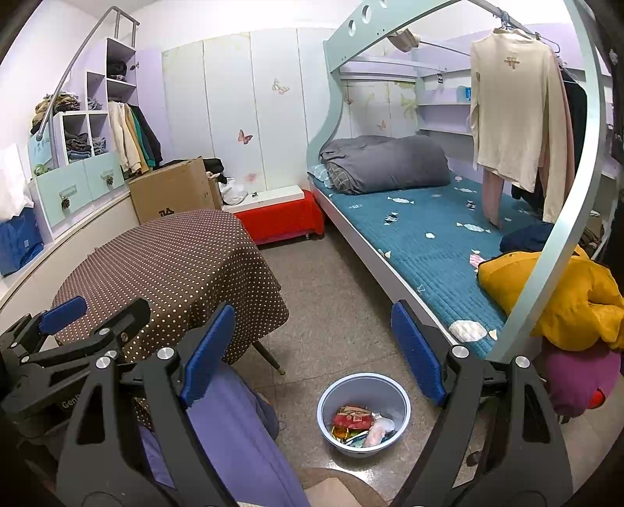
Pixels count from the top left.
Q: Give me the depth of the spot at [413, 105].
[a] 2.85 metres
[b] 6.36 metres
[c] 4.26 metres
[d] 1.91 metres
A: d
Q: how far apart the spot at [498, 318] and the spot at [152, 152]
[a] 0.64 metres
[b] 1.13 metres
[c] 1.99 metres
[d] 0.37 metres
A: c
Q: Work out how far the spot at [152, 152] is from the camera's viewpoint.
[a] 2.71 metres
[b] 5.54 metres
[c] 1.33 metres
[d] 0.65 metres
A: c
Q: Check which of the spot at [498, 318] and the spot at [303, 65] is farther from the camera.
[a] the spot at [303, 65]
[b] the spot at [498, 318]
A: a
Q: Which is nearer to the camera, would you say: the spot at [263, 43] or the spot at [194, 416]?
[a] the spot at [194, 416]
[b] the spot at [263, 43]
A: a
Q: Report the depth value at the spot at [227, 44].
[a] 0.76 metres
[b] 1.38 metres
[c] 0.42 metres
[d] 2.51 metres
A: b
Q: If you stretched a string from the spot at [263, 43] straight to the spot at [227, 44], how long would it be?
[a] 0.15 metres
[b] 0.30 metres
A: b
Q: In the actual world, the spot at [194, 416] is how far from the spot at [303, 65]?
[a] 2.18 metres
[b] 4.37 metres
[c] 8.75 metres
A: a
